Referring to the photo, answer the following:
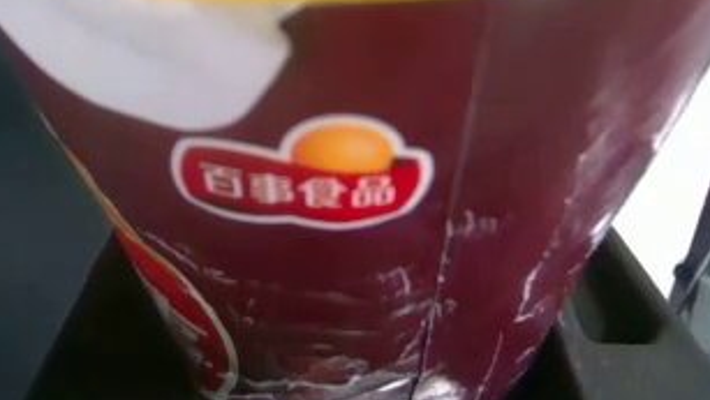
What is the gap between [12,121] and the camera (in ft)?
0.986

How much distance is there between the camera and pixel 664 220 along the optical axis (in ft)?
1.494

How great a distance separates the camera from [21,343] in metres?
0.262

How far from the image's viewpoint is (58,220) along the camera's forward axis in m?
0.284
